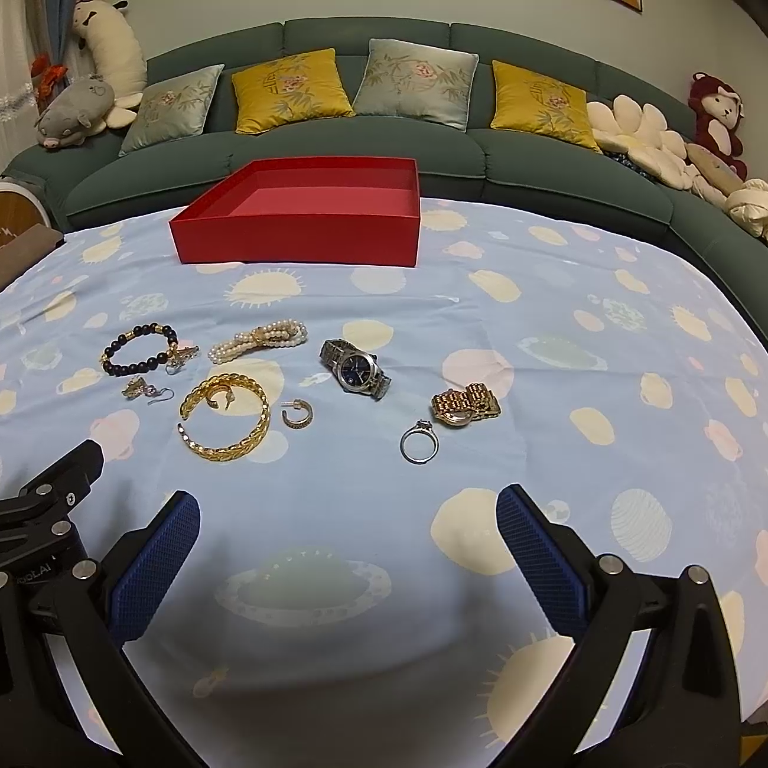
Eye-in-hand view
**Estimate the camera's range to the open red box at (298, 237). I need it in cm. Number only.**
30.3

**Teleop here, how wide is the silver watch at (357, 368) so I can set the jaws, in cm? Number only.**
2.6

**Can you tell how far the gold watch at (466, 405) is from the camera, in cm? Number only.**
19.3

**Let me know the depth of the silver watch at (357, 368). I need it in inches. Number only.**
8.5

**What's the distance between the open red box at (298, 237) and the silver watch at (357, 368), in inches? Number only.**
6.2

